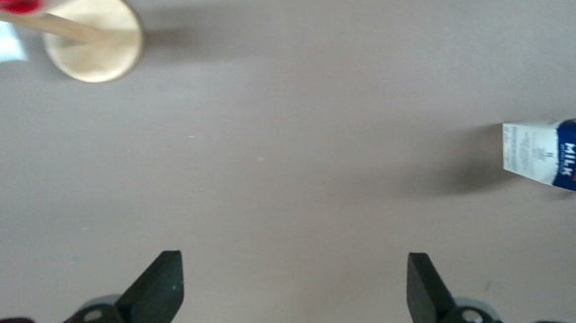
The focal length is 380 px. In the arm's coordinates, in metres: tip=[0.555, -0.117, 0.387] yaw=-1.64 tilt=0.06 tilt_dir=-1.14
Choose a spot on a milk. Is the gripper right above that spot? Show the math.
Milk: at (572, 155)
Where the gripper would land: (296, 158)
Error right in the picture ≈ 0.310 m
Error up in the picture ≈ 0.015 m
Picture right, in the arm's axes = (cos(yaw), sin(yaw)) = (cos(-1.64), sin(-1.64)) = (-0.069, -0.998)
Picture up, in the arm's axes = (-sin(yaw), cos(yaw)) = (0.998, -0.069)
Move = error right × picture right + error up × picture up = 0.310 × (-0.069, -0.998) + 0.015 × (0.998, -0.069) = (-0.006, -0.310) m
Goal = tip + move = (0.555, -0.117) + (-0.006, -0.310) = (0.549, -0.427) m
Distance to move = √((-0.006)² + (-0.310)²) = 0.310 m
Lined up (within 0.02 m)? 0.310 ≥ 0.02, so no
